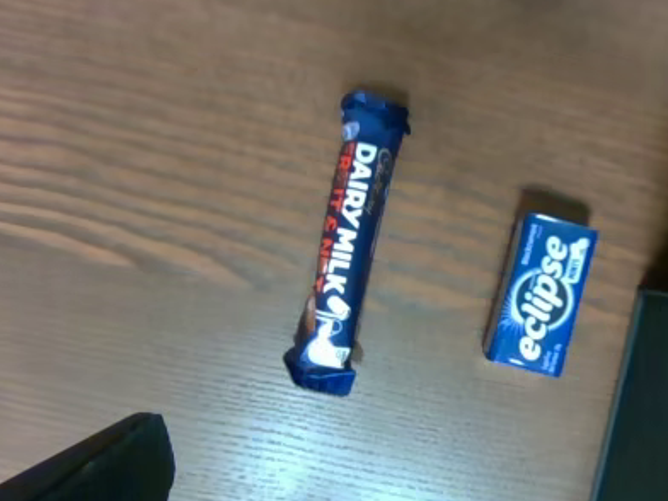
Input: Quick one: depth of the spot at [624, 126], in centimeters?
Output: Roughly 27.6 cm
Input: I need to know: is the spot at [663, 312] nearer the camera than the spot at [283, 186] is?
Output: Yes
Input: Along the viewing direction, how far away is the spot at [249, 278], in centimeters?
Output: Roughly 29.8 cm
Input: Is the spot at [120, 500] nearer than 4 cm to the camera or not?
Output: No
Input: depth from camera for the spot at [16, 416]
Use centimeters.
Output: Roughly 31.3 cm
Input: Is the gap between the camera and the spot at [653, 75] smaller than 10 cm?
Output: No
